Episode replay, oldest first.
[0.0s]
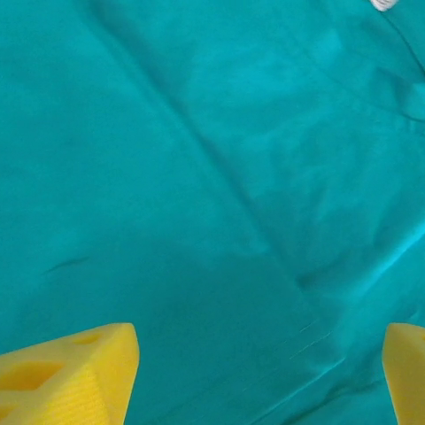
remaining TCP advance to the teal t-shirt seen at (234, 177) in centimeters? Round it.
7
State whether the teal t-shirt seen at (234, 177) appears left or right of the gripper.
left
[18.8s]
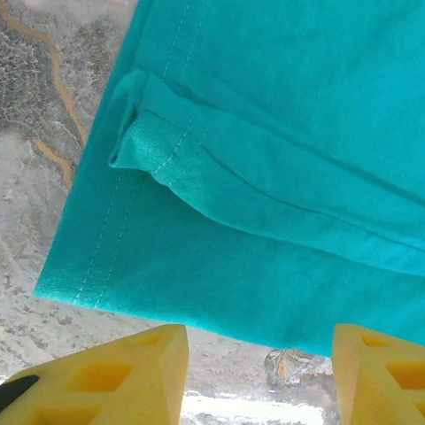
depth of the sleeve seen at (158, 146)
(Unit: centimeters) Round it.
11
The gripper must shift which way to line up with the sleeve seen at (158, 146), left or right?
left
